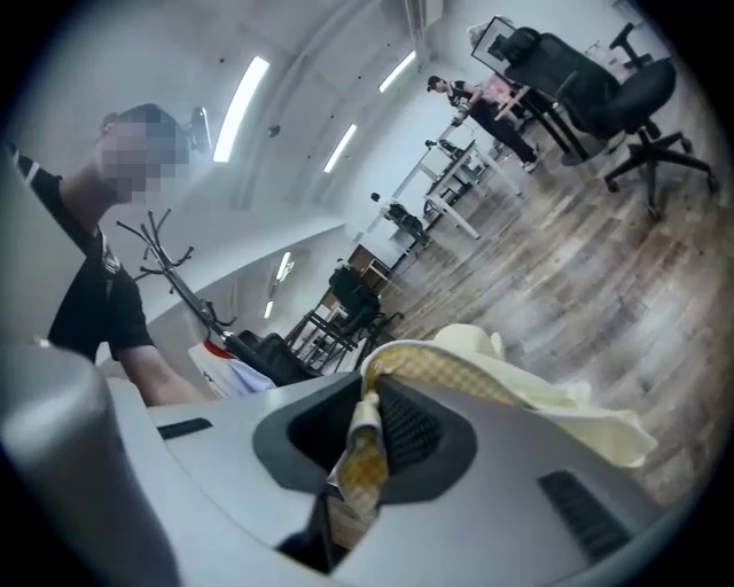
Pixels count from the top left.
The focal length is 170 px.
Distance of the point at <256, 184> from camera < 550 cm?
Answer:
Yes.
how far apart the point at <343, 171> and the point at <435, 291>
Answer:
Around 444 cm, point to point.
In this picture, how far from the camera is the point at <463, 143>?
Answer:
323 cm or so.
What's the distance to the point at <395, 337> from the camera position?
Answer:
About 196 cm from the camera.
